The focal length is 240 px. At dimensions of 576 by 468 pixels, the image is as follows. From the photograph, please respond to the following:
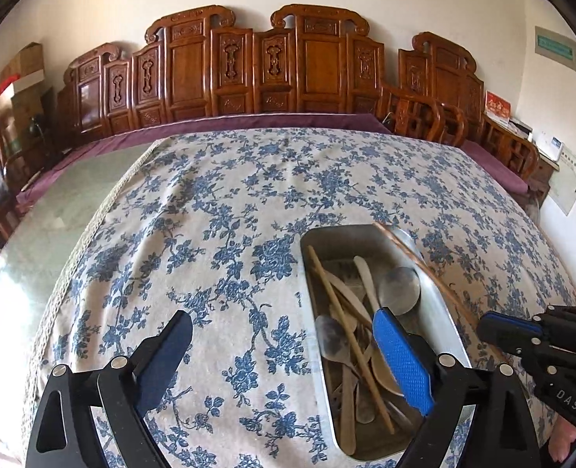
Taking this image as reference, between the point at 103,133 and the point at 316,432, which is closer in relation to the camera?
the point at 316,432

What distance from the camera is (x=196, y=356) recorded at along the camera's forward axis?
0.618ft

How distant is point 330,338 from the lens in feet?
0.588

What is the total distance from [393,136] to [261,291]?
2.024 feet

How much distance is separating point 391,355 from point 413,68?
1529mm

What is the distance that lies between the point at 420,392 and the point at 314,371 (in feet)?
0.459

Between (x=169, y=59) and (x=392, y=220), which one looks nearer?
(x=392, y=220)

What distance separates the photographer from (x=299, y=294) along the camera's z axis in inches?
9.59

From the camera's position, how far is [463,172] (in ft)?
1.667

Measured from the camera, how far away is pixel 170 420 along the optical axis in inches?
5.44

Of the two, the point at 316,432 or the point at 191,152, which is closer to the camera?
the point at 316,432

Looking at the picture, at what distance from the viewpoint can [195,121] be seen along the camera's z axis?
105.4 centimetres

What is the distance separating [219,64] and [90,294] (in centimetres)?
123.4

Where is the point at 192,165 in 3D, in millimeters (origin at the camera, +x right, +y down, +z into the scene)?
(-192, -140, 448)

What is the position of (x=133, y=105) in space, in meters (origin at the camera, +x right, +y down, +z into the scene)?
(-0.879, -0.756, 1.030)

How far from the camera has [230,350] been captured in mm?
196

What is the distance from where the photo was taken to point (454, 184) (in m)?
0.447

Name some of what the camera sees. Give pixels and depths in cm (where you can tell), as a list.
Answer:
- blue floral tablecloth [225, 214]: 33.8 cm
- glass-topped table [49, 222]
- metal tray [446, 333]: 16.4 cm
